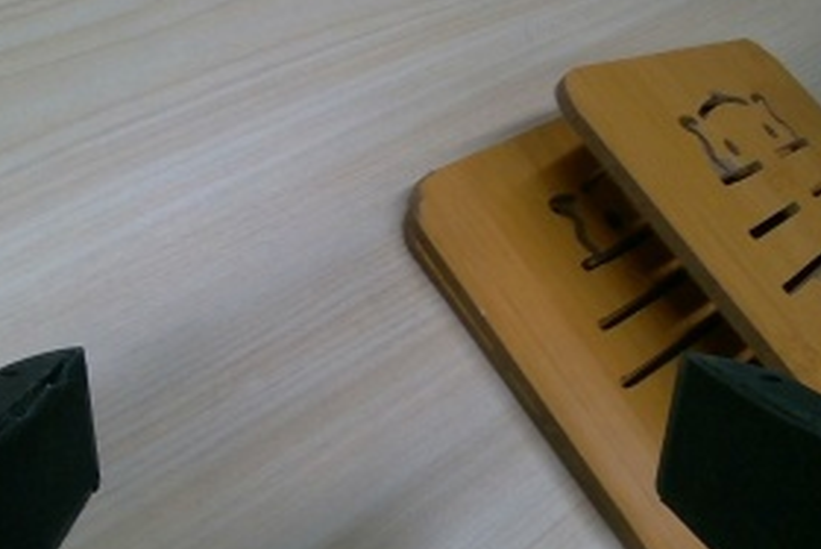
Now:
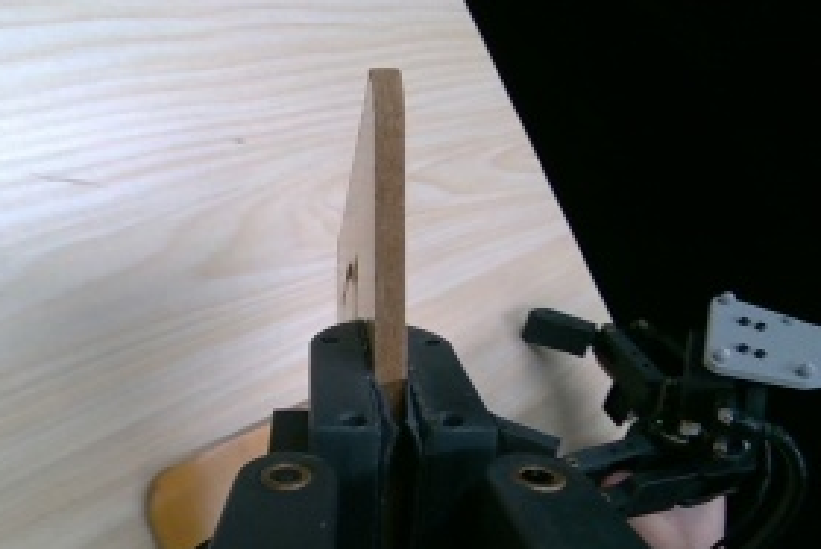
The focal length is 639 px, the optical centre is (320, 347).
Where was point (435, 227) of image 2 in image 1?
out of view
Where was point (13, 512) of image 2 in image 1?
[234, 220]
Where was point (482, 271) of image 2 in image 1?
out of view
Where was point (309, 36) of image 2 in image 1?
out of view
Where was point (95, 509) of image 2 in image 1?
[338, 220]
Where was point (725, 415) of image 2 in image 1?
out of view
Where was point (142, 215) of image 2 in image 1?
out of view
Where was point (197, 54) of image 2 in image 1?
out of view
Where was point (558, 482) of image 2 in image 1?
on the gripper
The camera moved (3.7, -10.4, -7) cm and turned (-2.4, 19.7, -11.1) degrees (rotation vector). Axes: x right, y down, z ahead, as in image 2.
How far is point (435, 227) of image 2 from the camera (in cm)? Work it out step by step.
In image 1: out of view, so can't triangulate
Depth ~ 38.1 cm
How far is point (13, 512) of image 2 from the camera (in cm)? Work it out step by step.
In image 1: (234, 220)
Lens distortion: small
Corrected for the turn = (234, 220) rotated by (2.4, -19.7, 11.1) degrees = (22, 137)
Disparity in y = 137 - 512 = -375 px
Pixels from centre = 137 - 347 = -210 px
Depth = (focal length * move down - pixels from centre * move ahead) / disparity = (639 * (-10.4) - (-210) * (-7)) / (-375) = (-6645.6 - 1470) / (-375) = -8115.6 / (-375) = 21.6 cm
